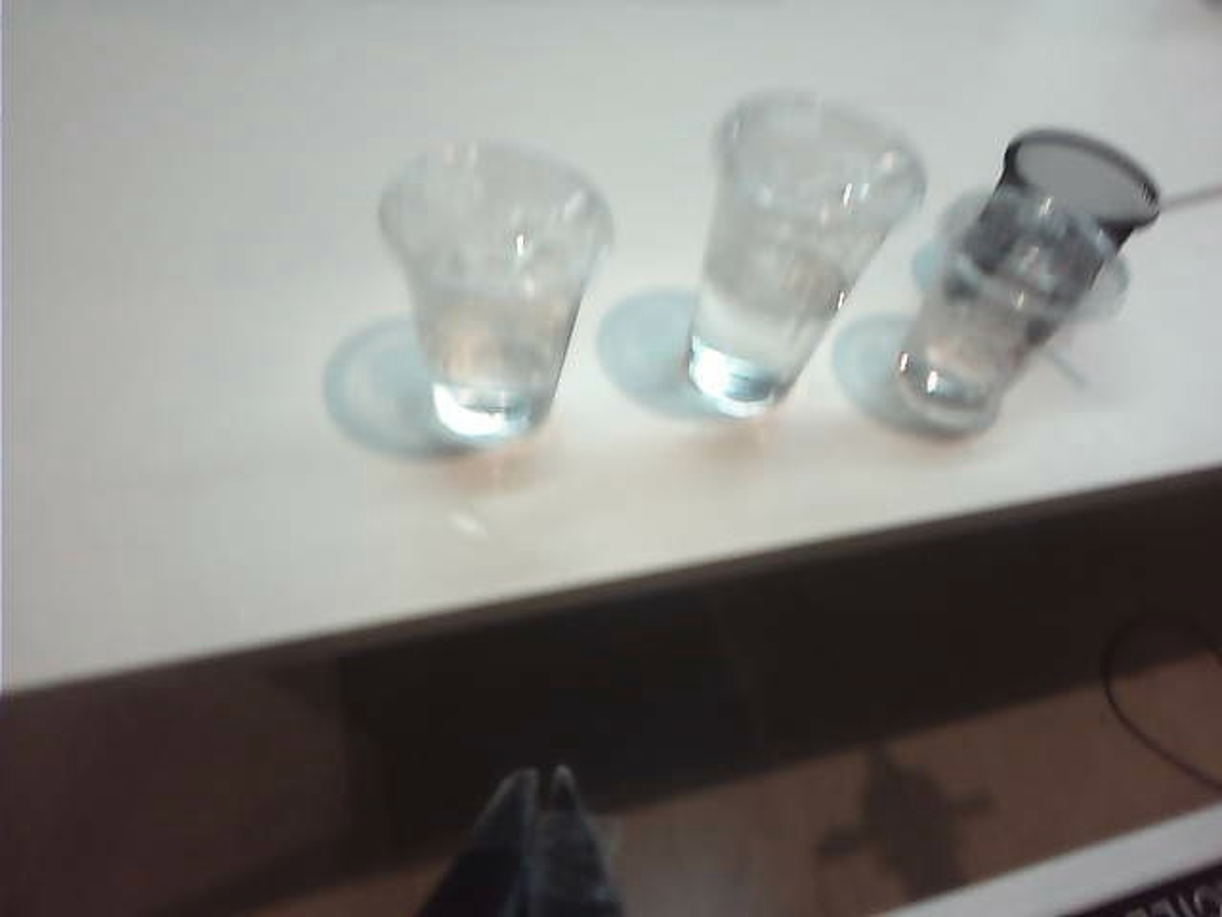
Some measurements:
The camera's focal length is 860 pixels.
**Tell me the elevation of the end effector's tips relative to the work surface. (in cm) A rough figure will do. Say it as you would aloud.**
twenty-six centimetres

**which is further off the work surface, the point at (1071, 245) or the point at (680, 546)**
the point at (1071, 245)

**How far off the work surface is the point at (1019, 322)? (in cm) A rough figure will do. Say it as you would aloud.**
ten centimetres

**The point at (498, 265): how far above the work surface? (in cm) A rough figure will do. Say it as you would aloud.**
twelve centimetres

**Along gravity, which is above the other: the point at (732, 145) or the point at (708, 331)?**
the point at (732, 145)

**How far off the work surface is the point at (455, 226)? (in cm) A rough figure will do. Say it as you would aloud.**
twelve centimetres

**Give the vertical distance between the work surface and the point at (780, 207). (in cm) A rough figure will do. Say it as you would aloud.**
fourteen centimetres

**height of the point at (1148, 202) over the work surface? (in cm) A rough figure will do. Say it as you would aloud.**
nine centimetres

